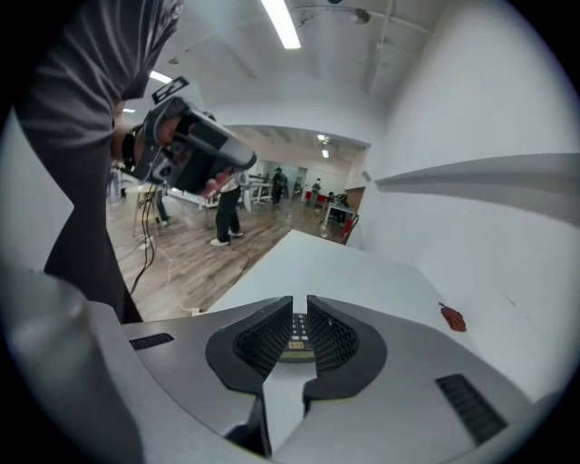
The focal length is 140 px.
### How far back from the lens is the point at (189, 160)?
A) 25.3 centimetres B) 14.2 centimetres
B) 14.2 centimetres

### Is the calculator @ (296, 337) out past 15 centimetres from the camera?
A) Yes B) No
A) Yes

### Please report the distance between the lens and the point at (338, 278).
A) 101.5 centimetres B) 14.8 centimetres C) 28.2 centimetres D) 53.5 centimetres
D) 53.5 centimetres

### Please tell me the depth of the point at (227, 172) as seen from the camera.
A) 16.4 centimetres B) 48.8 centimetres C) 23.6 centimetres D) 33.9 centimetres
A) 16.4 centimetres

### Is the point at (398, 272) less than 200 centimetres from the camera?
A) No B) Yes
B) Yes

